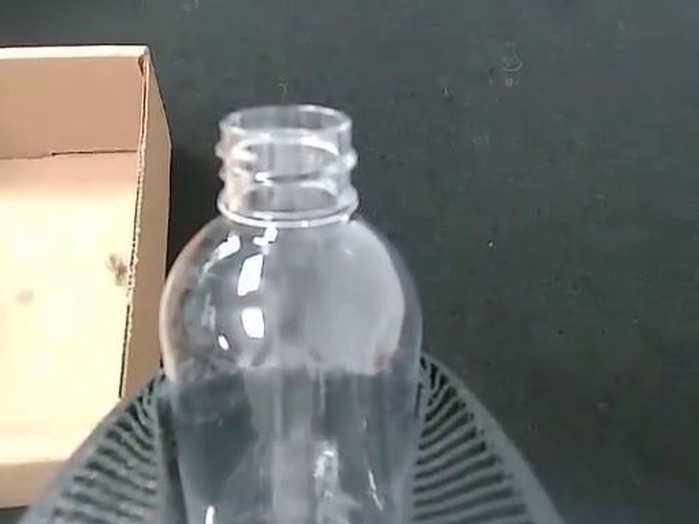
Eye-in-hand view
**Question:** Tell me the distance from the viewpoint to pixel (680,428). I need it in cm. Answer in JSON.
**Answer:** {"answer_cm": 20.8}

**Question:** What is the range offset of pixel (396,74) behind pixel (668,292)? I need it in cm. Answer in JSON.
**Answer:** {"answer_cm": 5.4}

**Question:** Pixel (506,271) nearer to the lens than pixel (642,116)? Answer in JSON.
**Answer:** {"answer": true}

